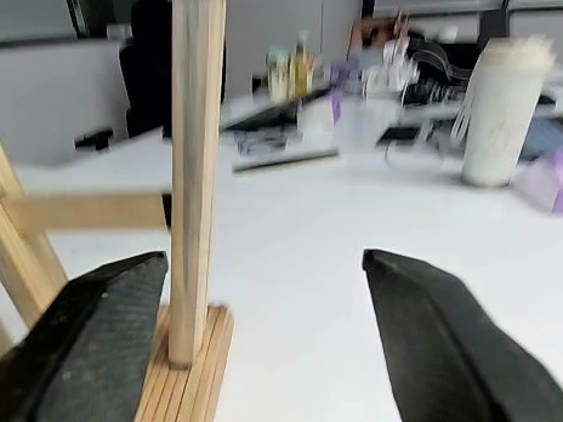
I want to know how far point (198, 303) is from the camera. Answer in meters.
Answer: about 0.192 meters
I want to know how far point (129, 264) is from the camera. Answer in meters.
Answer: about 0.082 meters
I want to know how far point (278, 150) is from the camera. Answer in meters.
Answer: about 0.755 meters
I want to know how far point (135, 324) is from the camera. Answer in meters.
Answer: about 0.079 meters
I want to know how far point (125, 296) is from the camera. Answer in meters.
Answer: about 0.075 meters
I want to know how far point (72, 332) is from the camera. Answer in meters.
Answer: about 0.059 meters
